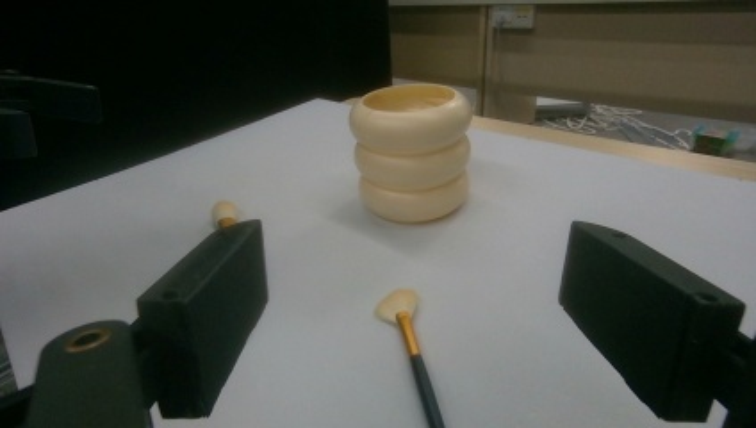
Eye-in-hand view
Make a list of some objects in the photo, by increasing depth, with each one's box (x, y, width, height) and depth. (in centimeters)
1. makeup brush: [376, 289, 68, 139], 25.3 cm
2. makeup brush: [212, 202, 27, 26], 36.6 cm
3. white cable: [544, 103, 148, 47], 212.7 cm

